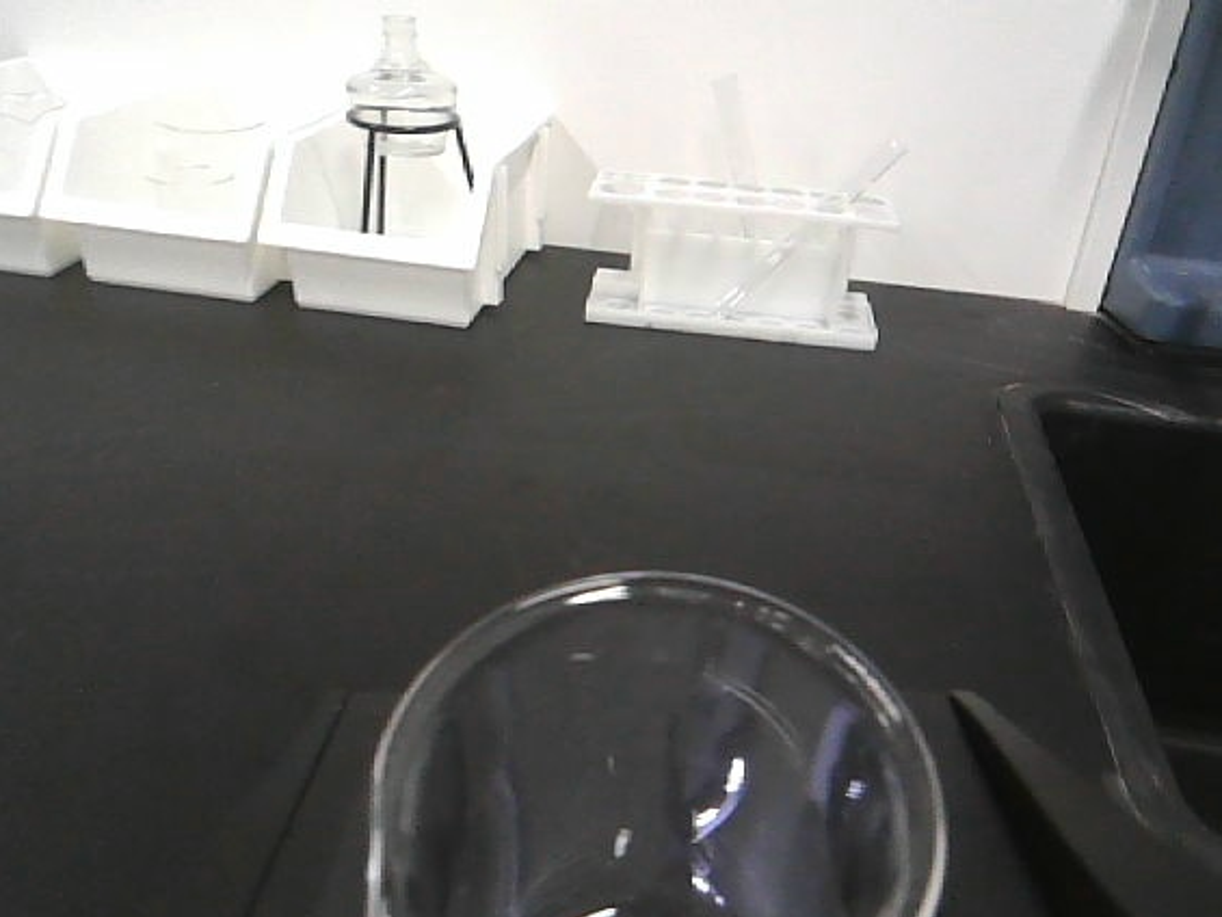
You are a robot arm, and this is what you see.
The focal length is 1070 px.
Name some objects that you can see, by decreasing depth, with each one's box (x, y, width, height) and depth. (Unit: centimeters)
1. white plastic tray: [41, 95, 242, 206]; 80.2 cm
2. white test tube rack: [586, 171, 314, 179]; 80.1 cm
3. clear glass bottle: [346, 15, 110, 141]; 75.4 cm
4. black metal tripod stand: [346, 106, 128, 128]; 75.0 cm
5. white plastic tray: [262, 95, 287, 232]; 73.1 cm

